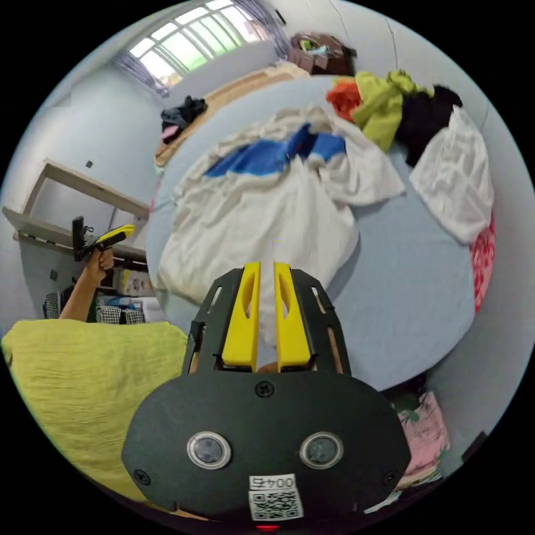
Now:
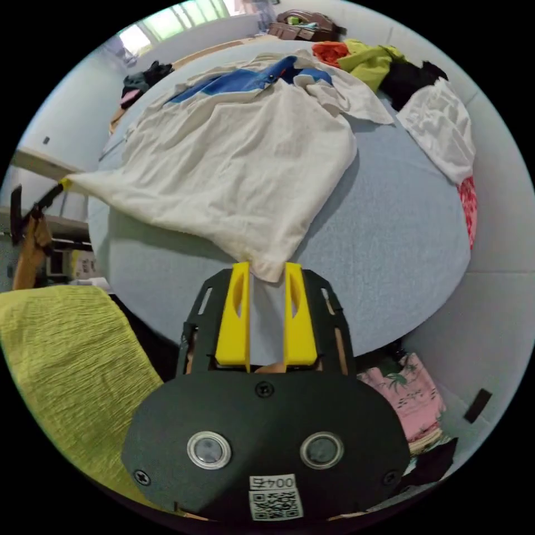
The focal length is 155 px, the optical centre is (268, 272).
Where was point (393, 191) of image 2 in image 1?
[390, 277]
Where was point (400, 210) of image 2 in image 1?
[394, 293]
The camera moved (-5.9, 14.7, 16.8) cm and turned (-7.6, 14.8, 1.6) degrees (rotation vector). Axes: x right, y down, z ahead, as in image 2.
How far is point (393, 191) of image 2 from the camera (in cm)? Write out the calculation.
In image 1: (390, 277)
Lens distortion: too large to triangulate
Estimated depth ≈ 27.8 cm
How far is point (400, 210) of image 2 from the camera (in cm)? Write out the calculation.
In image 1: (394, 293)
Lens distortion: too large to triangulate
Estimated depth ≈ 27.7 cm
